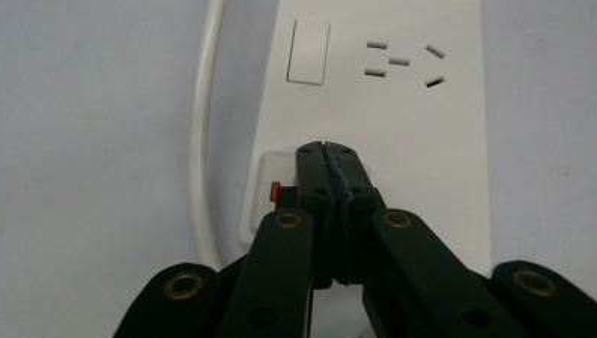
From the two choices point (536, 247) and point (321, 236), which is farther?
point (536, 247)

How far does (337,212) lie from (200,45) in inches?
3.35

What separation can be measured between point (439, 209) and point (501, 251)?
44mm

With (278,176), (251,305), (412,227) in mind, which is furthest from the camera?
(278,176)

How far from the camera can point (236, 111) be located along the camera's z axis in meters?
0.145

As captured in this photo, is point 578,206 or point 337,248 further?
point 578,206

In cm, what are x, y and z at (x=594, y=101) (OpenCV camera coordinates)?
(13.9, -3.2, 15.1)

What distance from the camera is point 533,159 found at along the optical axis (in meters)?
0.142

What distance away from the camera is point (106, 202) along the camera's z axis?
0.133 meters

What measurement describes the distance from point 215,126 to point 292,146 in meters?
0.045

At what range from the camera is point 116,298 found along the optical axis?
0.403 ft

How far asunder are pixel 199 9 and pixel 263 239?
0.139 m

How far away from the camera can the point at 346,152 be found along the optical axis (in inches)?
3.83

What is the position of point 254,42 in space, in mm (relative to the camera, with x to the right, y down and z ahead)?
(-21, -60, 156)

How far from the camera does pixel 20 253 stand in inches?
4.99

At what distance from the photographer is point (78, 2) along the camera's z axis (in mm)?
161

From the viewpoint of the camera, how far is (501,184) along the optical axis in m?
0.139

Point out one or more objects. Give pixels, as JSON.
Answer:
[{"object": "switch", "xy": [272, 191]}]
